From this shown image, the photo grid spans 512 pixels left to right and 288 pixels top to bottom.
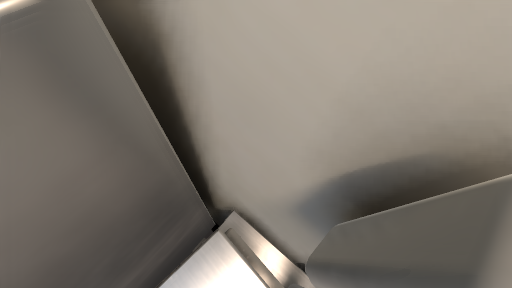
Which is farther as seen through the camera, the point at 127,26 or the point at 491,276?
the point at 127,26

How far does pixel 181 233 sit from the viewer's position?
1.460ft

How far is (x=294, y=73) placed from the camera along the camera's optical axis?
0.087 metres

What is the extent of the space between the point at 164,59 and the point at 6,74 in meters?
0.089

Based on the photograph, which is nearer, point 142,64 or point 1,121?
point 1,121

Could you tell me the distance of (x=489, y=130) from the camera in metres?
0.057

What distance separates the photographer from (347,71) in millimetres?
71

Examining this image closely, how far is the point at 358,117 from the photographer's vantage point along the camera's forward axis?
0.267 feet

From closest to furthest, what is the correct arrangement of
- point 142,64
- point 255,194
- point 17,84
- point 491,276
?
1. point 491,276
2. point 17,84
3. point 142,64
4. point 255,194

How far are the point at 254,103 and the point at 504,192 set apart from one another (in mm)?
99

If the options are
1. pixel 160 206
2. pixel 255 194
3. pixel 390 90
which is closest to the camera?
pixel 390 90

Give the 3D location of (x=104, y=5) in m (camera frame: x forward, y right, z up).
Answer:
(0.163, -0.114, 0.104)

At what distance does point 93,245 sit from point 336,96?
0.820 ft

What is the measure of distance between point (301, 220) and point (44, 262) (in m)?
0.211

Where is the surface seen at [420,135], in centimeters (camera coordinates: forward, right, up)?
(7.0, 5.3, 0.3)

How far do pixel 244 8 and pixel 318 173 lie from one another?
0.093 meters

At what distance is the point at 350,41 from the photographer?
0.064m

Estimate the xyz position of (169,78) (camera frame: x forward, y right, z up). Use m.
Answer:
(0.179, -0.072, 0.054)

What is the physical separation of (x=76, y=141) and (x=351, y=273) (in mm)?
149

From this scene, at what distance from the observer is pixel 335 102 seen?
8.3 centimetres

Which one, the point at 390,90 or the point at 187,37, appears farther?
the point at 187,37

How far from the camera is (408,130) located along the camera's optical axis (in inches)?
2.82

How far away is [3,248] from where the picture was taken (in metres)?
0.128
